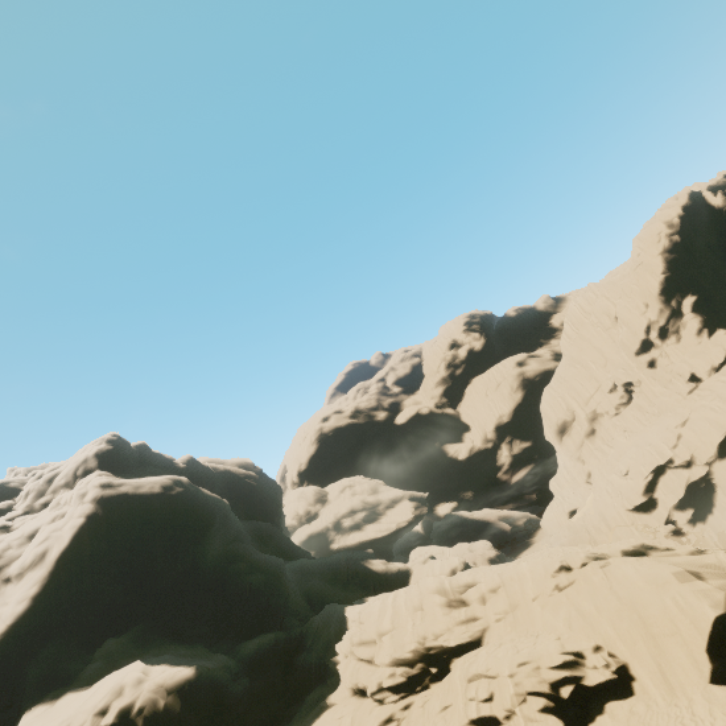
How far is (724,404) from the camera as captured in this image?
45.8 m

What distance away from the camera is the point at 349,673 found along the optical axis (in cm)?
2099

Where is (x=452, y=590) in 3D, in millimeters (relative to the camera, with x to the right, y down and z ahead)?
(4970, 12901, 23281)

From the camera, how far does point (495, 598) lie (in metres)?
21.8

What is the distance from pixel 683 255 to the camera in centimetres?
5532

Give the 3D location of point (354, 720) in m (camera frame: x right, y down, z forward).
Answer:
(-0.42, 16.54, 18.58)

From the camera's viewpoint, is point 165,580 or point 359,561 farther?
point 359,561

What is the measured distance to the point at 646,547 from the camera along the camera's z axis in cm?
2064

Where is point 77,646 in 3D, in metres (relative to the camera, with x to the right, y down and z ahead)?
(-19.14, 18.99, 26.51)

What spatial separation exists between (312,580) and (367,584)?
686cm

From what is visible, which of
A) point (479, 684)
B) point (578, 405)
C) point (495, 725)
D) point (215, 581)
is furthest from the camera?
point (578, 405)

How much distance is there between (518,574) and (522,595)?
1459 millimetres

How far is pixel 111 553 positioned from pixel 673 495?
56.6m

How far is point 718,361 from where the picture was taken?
50.2 meters

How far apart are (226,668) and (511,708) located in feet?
60.5

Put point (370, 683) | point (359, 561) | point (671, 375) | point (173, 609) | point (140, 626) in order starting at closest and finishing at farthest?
point (370, 683) < point (140, 626) < point (173, 609) < point (359, 561) < point (671, 375)

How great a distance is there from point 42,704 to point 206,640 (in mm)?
10207

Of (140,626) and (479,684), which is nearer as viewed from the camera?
(479,684)

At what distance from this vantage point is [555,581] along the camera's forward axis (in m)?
19.9

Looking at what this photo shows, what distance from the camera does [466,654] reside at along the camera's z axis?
19.0 meters

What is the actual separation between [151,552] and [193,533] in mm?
3801

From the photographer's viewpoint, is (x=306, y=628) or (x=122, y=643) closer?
(x=122, y=643)

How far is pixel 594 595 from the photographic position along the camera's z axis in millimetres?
17846
